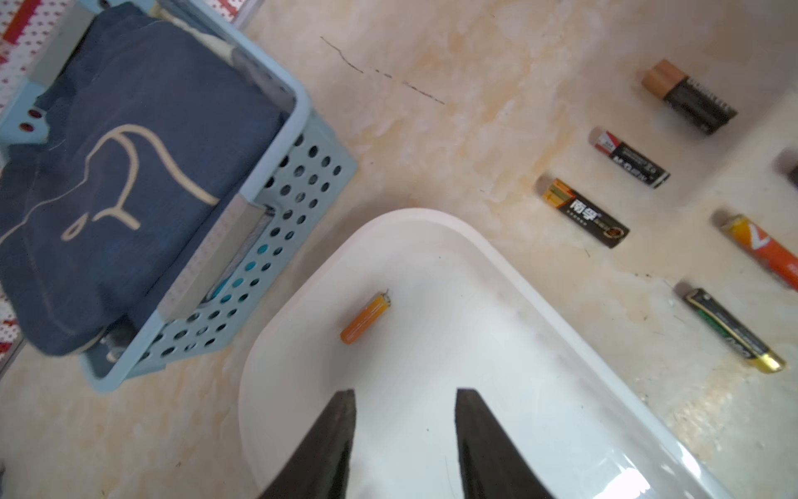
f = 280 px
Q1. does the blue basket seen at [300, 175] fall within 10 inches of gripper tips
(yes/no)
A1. Yes

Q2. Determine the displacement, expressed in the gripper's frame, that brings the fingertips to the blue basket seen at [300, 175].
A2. 2.7 inches to the left, 1.7 inches up, 4.8 inches forward

